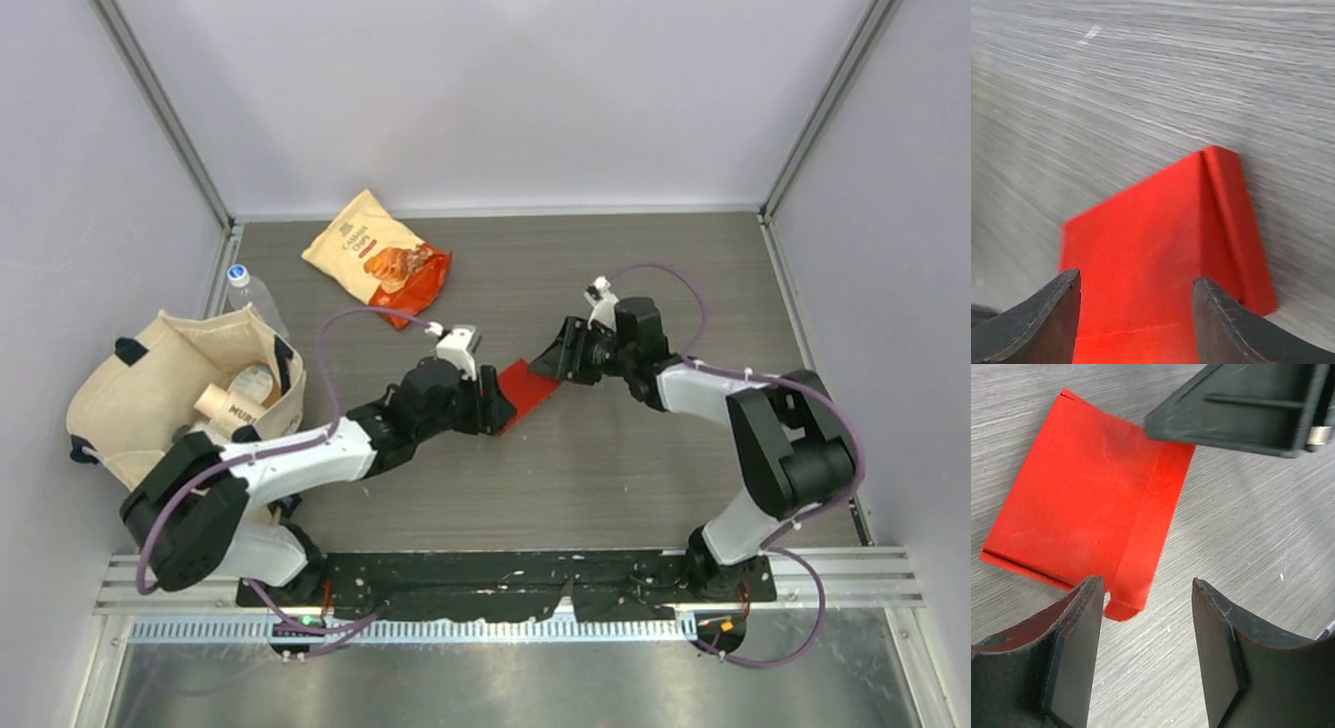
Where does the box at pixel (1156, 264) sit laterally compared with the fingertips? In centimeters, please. 0.9 right
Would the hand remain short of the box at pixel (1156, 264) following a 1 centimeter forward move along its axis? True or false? True
